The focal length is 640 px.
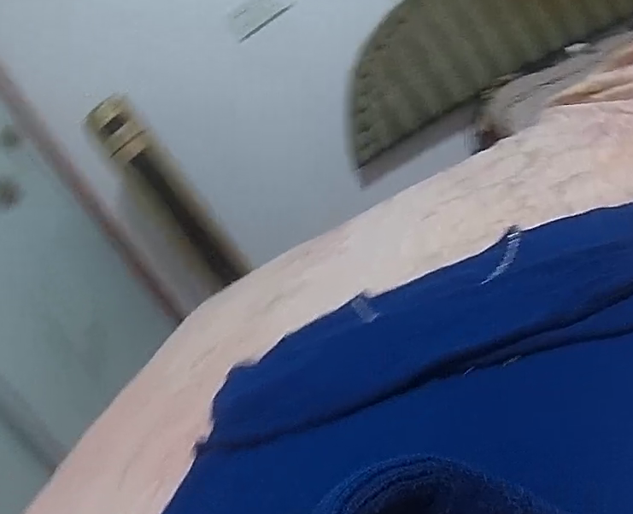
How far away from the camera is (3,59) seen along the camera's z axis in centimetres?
179.1

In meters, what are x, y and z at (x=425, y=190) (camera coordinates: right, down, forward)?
(0.156, -0.098, 0.914)

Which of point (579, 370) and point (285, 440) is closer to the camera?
point (579, 370)

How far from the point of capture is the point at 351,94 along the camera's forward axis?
1679 mm

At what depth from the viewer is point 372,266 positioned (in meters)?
0.745

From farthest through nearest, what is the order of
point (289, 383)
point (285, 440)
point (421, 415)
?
point (289, 383) > point (285, 440) > point (421, 415)

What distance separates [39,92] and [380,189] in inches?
42.49

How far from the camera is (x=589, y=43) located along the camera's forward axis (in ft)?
4.997

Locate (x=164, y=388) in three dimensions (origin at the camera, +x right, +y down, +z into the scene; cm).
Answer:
(-20.9, 17.5, 84.3)

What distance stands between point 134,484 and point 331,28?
138.2 cm

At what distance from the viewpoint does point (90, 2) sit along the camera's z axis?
67.41 inches

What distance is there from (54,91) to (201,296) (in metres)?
0.798

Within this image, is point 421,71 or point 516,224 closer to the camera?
point 516,224

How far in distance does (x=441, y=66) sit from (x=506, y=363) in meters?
1.375

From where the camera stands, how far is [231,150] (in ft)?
5.902

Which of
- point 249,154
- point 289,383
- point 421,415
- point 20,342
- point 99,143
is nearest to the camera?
point 421,415

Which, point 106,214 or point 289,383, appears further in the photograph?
point 106,214

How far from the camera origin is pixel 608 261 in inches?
15.53

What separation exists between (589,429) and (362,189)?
60.30 inches

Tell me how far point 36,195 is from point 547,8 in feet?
4.779

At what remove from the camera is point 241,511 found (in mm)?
406

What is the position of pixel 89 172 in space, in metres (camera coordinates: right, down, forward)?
(-0.690, -0.278, 1.872)

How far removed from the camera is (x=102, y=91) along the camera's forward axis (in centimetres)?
179.3
